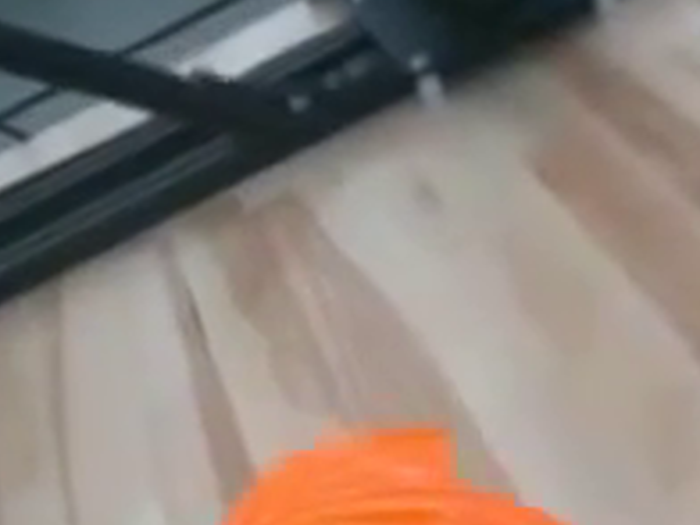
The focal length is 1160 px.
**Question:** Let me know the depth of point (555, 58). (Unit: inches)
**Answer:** 25.5

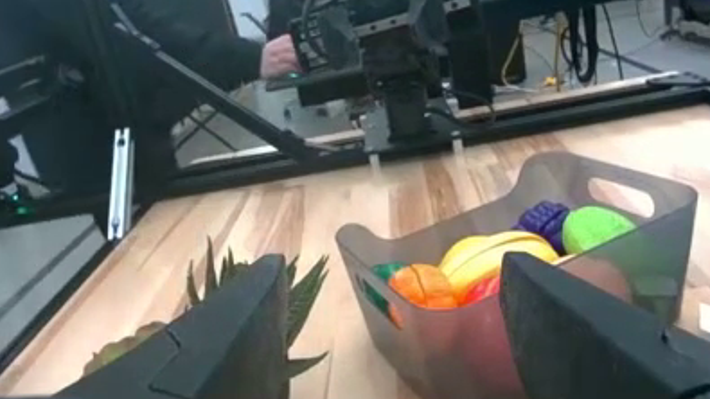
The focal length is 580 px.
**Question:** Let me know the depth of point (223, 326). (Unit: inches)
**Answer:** 3.0

